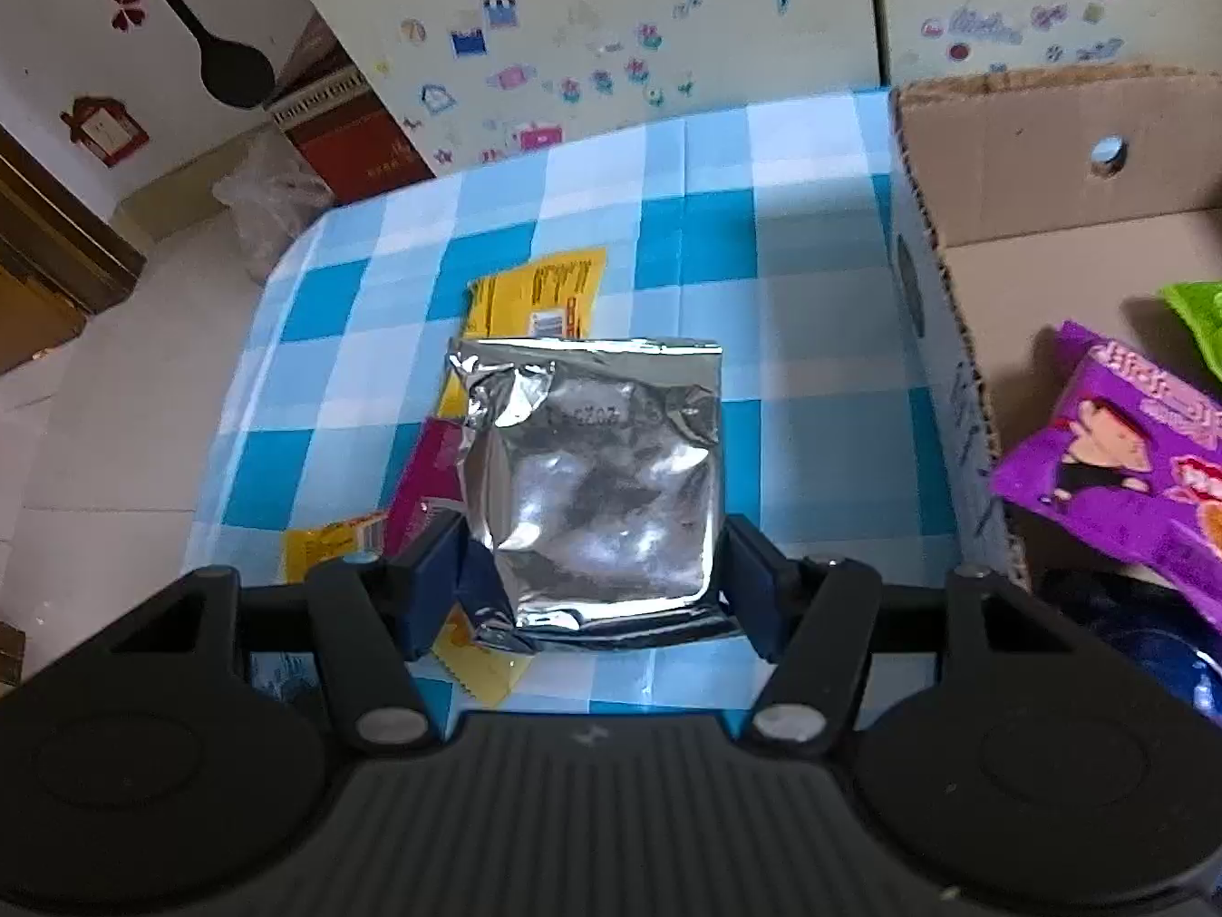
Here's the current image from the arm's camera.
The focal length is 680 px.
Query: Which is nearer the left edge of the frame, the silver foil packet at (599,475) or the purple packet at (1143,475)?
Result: the silver foil packet
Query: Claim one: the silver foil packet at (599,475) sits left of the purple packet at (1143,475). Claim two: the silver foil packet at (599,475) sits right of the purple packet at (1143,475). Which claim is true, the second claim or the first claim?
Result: the first claim
